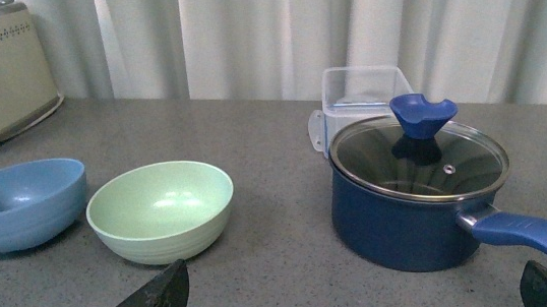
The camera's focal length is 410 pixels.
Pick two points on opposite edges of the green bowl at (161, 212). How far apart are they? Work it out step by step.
Actual size: about 12.4 cm
Edge pixels: (95, 230), (231, 196)
Size in the image = sqrt((231 - 95)^2 + (230 - 196)^2) = 140 px
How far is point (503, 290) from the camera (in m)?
0.354
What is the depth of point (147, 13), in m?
0.699
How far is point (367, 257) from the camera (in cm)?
38.4
